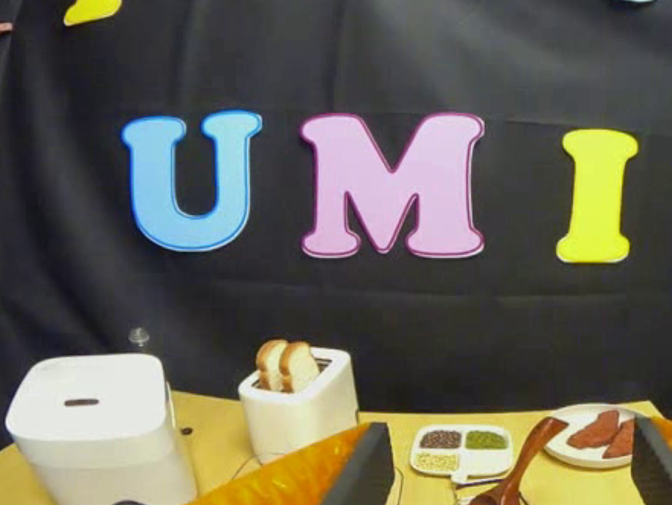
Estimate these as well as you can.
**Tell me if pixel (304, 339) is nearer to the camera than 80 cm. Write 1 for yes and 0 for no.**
0

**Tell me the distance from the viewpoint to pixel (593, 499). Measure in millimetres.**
About 513 mm from the camera.

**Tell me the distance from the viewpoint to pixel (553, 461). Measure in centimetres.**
Approximately 62.9 cm.

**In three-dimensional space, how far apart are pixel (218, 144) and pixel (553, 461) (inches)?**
Roughly 34.5 in in a straight line.

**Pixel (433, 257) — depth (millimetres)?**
Maybe 922 mm.

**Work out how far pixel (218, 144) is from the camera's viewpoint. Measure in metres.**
Estimated at 0.946 m.

